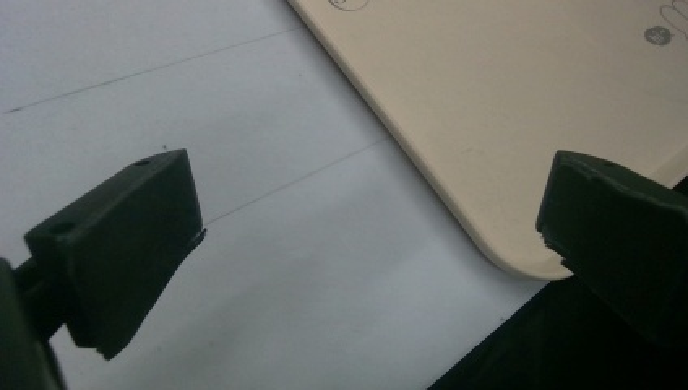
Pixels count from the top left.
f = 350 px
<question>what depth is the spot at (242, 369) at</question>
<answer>13.6 centimeters</answer>
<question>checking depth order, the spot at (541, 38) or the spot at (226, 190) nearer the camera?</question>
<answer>the spot at (226, 190)</answer>
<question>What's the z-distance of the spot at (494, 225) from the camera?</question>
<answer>17.6 centimeters</answer>
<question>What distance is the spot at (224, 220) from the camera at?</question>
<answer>16.0 centimeters</answer>
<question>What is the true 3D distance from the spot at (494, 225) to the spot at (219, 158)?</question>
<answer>14.0 centimeters</answer>
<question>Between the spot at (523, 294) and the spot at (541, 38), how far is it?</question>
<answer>18.1 centimeters</answer>
